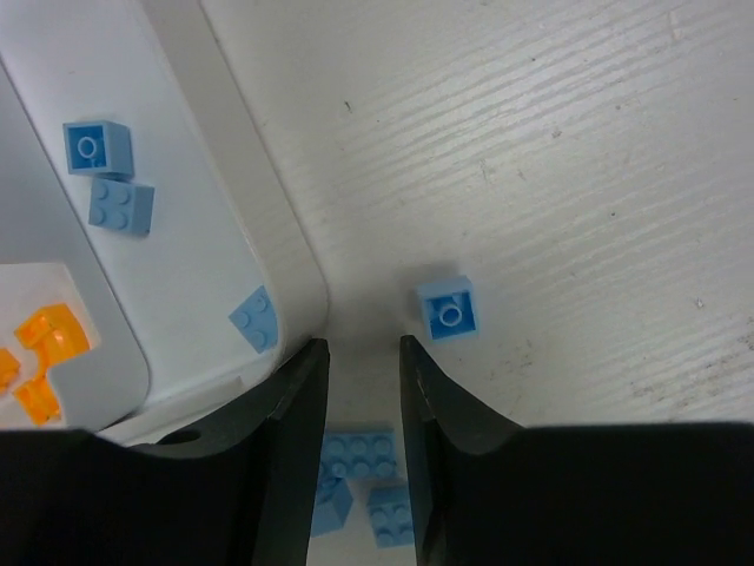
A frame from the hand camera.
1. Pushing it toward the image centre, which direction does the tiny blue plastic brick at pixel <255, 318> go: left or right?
right
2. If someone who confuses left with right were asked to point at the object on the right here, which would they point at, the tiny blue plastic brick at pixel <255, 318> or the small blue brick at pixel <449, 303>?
the tiny blue plastic brick
